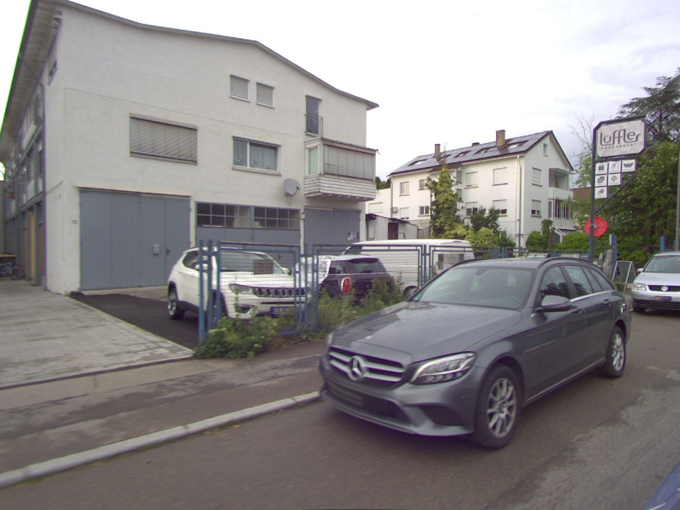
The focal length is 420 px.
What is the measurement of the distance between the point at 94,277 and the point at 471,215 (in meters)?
29.8

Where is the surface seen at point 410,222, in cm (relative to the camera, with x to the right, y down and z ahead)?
(659, -293, 3909)

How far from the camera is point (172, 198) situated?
16.9m

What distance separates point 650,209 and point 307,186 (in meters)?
21.6

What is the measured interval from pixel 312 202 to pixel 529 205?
23.5 m

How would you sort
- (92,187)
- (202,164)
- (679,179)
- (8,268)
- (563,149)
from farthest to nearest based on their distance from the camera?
(563,149) → (8,268) → (679,179) → (202,164) → (92,187)

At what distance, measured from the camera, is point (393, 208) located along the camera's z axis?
4732cm

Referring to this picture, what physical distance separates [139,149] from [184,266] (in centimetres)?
879

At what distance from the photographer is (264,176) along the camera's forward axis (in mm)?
19471

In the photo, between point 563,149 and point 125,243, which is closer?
point 125,243

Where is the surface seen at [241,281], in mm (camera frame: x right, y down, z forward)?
(-1684, 438, 7307)

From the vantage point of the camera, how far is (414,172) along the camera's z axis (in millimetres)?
45343

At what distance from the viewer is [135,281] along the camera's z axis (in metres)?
16.1

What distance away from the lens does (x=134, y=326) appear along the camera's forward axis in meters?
8.11

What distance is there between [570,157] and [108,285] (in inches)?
1652

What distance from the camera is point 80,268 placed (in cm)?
1496

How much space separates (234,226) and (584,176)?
2879 cm

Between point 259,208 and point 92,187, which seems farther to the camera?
point 259,208

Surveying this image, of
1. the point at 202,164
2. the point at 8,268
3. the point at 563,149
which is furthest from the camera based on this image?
the point at 563,149

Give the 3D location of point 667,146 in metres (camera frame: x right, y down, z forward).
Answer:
(18.87, -6.00, 23.48)

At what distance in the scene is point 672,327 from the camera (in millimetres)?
8428

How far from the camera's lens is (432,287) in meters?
5.12

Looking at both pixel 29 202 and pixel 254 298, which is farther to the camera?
pixel 29 202
